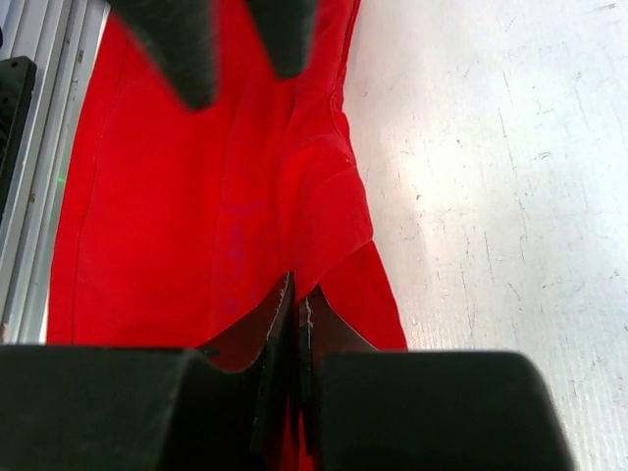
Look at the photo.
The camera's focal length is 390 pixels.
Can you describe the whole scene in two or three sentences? Dark gripper fingers at the bottom of the view pinch a bright red piece of fabric, which is gathered into folds. To the right is a pale, scuffed surface, and ridged metallic-looking strips run along the left side. Two blurry dark tips also reach in from the top of the picture.
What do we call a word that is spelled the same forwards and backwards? A word that reads the same in both directions is called a palindrome.
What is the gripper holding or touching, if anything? A piece of red fabric
what depth is the red cloth at (178, 217) at The red cloth at (178, 217) appears at a camera distance of 24.5 centimeters.
what is distance of point (29, 225) to the camera The distance from the camera to point (29, 225) is 30.3 centimeters.
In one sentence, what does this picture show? It shows a close-up of a dark gripper pinching folded red fabric above a pale, scratched surface.
